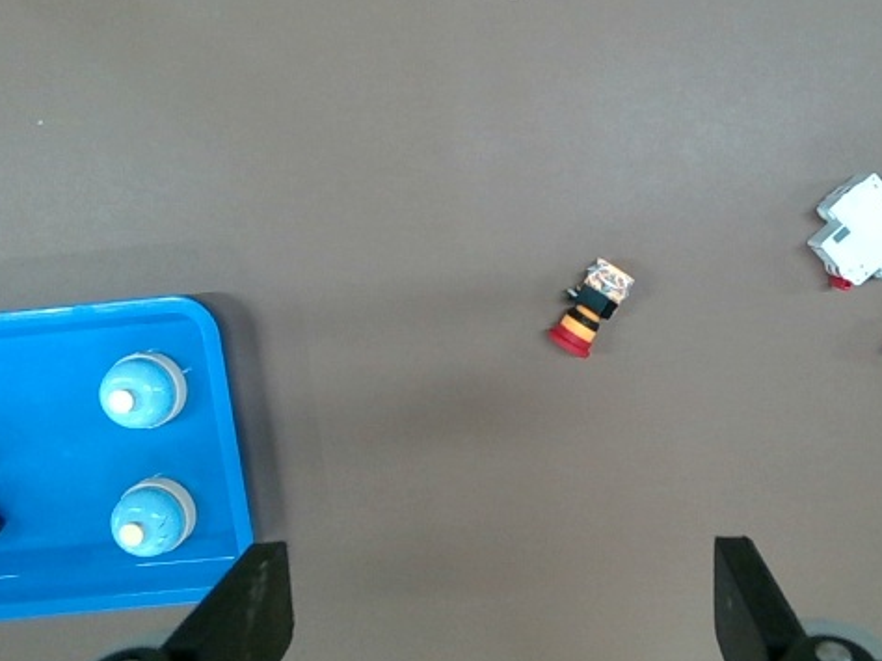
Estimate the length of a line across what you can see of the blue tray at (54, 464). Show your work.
Actual span ≈ 26.5 cm
Edges: (77, 307), (104, 609)
Span in pixels = √((104 - 77)² + (609 - 307)²) = 303 px
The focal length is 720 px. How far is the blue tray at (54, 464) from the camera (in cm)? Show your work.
Depth = focal length × actual span / span in pixels = 720 × 26.5 / 303 = 63.0 cm
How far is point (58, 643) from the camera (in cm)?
65.8
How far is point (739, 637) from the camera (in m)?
0.129
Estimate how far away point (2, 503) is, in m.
0.638
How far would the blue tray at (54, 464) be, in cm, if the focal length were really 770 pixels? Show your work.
Depth = focal length × actual span / span in pixels = 770 × 26.5 / 303 = 67.3 cm
